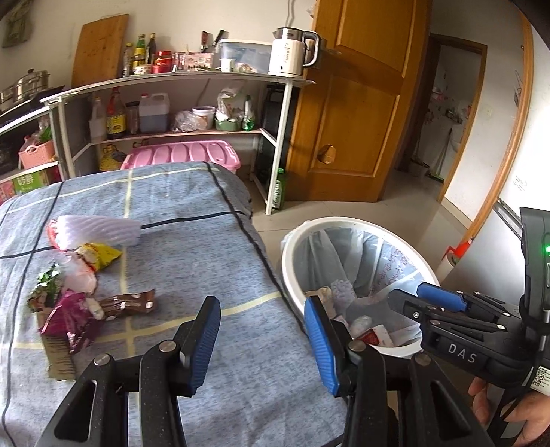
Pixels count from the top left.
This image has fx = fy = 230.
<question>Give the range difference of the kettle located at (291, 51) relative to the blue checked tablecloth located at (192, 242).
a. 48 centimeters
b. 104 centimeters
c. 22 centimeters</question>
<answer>a. 48 centimeters</answer>
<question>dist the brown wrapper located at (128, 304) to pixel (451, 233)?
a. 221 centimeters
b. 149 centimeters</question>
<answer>a. 221 centimeters</answer>
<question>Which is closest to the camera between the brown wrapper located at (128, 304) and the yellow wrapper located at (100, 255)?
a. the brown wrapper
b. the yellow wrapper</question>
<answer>a. the brown wrapper</answer>
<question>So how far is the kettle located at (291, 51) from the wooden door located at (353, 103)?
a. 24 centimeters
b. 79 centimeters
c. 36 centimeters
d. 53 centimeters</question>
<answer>d. 53 centimeters</answer>
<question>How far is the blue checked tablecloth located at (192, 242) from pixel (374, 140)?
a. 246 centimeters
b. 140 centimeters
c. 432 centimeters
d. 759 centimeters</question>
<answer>b. 140 centimeters</answer>
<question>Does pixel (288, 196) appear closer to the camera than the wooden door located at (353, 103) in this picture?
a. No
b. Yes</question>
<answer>a. No</answer>
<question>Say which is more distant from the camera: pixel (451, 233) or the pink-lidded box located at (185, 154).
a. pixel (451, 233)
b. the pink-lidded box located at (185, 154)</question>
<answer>a. pixel (451, 233)</answer>
